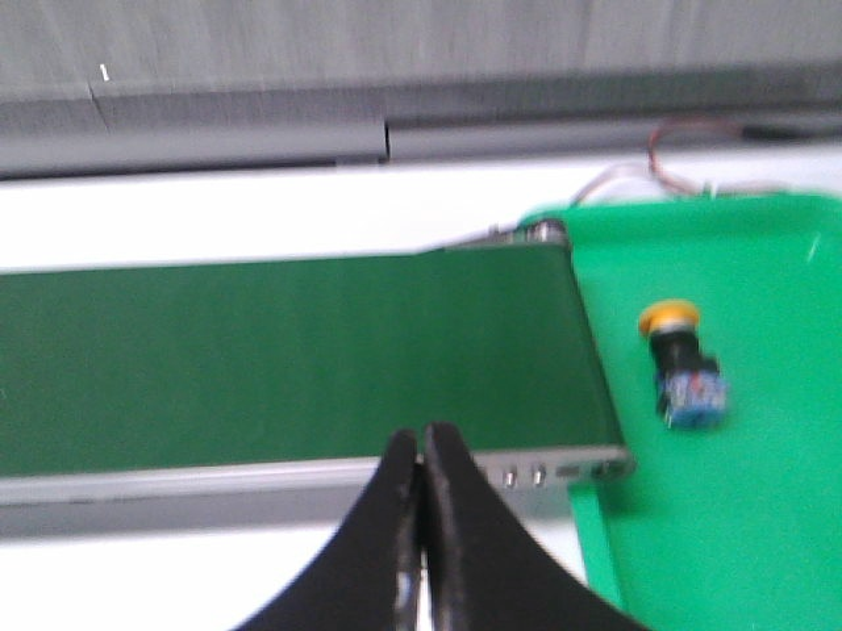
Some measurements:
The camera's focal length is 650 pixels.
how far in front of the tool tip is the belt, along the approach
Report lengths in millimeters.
217 millimeters
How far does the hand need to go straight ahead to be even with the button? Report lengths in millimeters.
246 millimeters
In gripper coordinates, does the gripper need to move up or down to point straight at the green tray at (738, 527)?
down
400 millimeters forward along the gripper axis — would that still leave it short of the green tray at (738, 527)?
no
